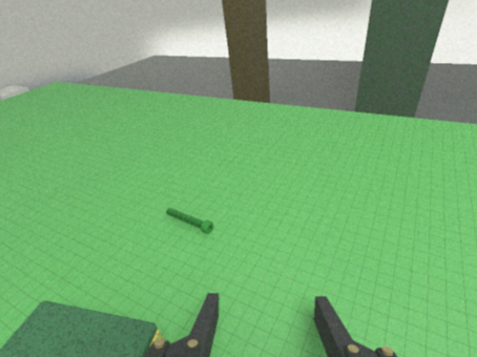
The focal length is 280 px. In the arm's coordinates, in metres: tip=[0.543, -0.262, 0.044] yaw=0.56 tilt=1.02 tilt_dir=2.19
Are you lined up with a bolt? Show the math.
Bolt: pixel (181, 216)
Going straight down, the gripper lands at: (267, 322)
Offset right in the picture ≈ -0.082 m
Offset up in the picture ≈ 0.101 m
Picture right, in the arm's axes = (cos(yaw), sin(yaw)) = (cos(0.56), sin(0.56)) = (0.847, 0.531)
Picture up, in the arm's axes = (-sin(yaw), cos(yaw)) = (-0.531, 0.847)
Move = offset right · picture right + offset up · picture up = -0.082 · (0.847, 0.531) + 0.101 · (-0.531, 0.847) = (-0.123, 0.042) m
Target = tip + move = (0.543, -0.262) + (-0.123, 0.042) = (0.420, -0.220) m
Distance to move = √((-0.123)² + 0.042²) = 0.130 m
Lined up (within 0.02 m)? 0.130 ≥ 0.02, so no
